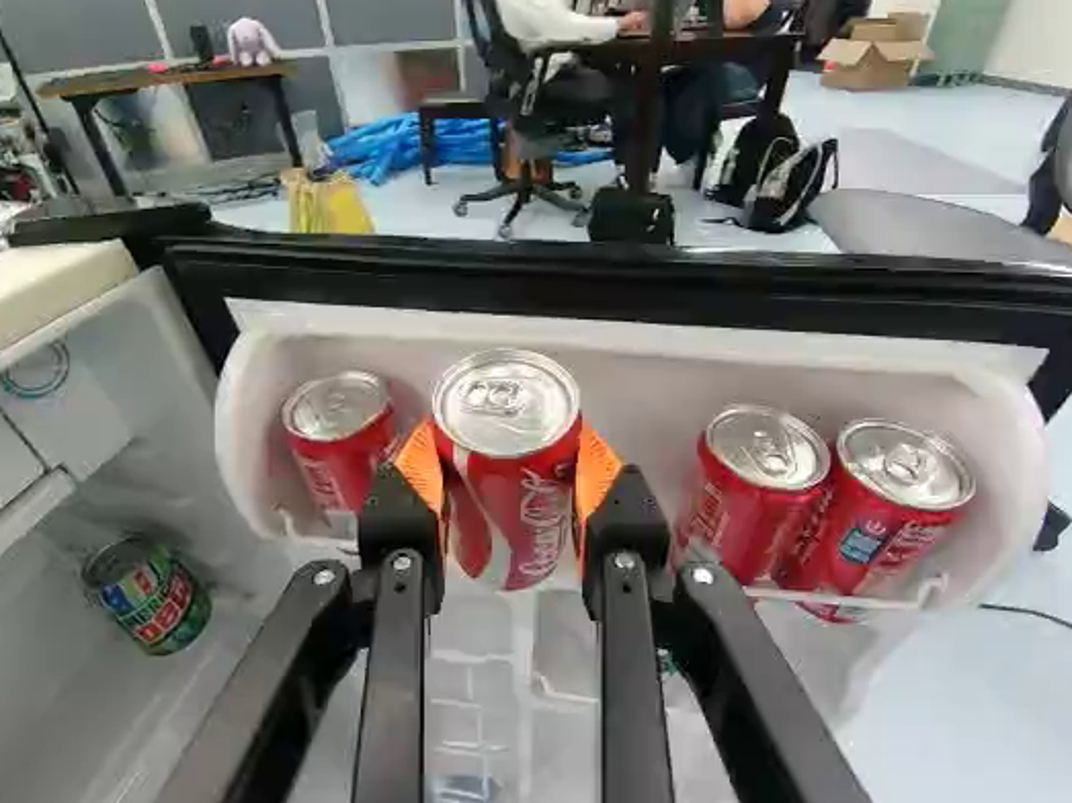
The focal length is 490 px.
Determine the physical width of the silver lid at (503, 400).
0.052 m.
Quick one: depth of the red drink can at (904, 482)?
0.209 m.
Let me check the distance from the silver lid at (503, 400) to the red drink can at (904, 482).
0.179 m.
